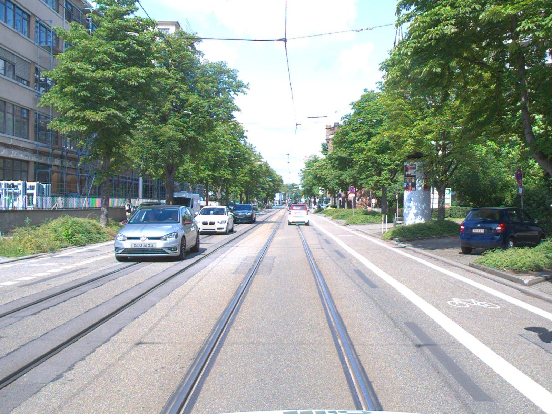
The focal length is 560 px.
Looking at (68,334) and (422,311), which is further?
(422,311)

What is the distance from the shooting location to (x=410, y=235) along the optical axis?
25.6 meters

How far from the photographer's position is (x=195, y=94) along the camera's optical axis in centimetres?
3950

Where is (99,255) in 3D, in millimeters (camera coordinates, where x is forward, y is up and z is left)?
(17155, -1403, 5354)

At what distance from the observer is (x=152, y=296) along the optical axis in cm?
921

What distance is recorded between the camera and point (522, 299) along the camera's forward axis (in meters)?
9.34

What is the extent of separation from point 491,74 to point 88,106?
63.6 ft

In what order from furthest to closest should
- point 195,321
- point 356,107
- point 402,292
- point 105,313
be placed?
point 356,107 > point 402,292 > point 105,313 > point 195,321

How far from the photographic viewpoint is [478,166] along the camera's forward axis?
30789mm

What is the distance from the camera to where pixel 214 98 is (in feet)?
129

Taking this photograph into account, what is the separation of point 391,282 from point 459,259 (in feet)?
18.0

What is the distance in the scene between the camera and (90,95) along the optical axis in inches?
944

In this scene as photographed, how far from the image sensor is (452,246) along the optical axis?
2071 cm

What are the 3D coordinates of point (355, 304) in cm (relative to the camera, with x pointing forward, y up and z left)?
(853, -143, -122)

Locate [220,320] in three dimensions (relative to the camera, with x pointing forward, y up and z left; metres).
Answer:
(7.40, -1.42, 0.74)

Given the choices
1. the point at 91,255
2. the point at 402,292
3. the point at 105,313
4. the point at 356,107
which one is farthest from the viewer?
the point at 356,107

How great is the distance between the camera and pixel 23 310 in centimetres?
803

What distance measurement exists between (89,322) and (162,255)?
7.77m

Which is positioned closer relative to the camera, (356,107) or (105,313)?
(105,313)

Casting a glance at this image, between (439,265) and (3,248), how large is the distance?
12.9m

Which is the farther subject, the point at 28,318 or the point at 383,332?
the point at 28,318

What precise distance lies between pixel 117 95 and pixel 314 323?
21237 mm

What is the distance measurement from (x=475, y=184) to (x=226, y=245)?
19901 millimetres
